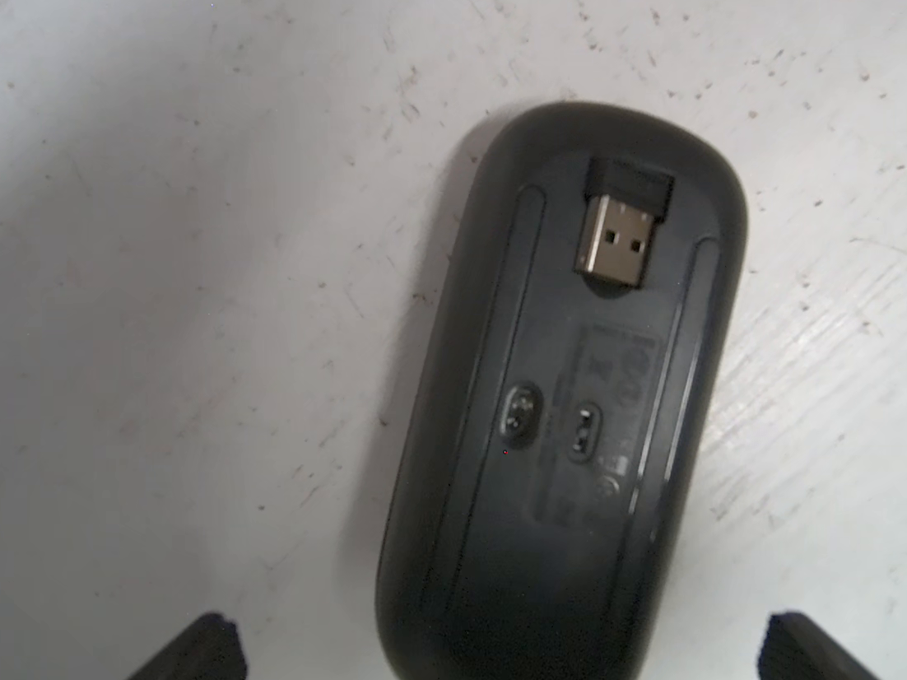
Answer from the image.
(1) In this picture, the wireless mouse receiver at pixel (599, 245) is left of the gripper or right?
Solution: right
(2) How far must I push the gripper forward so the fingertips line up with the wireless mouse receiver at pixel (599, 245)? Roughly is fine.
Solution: 3 cm
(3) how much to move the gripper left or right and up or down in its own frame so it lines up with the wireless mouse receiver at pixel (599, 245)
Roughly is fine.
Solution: right by 2 cm and up by 6 cm
